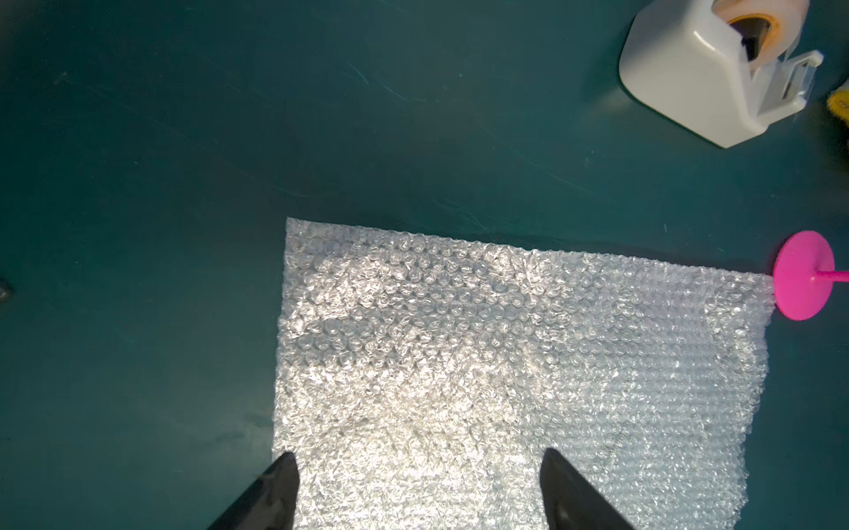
What's the fingertip-to-target distance if the target is the bubble wrap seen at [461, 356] in m? 0.115
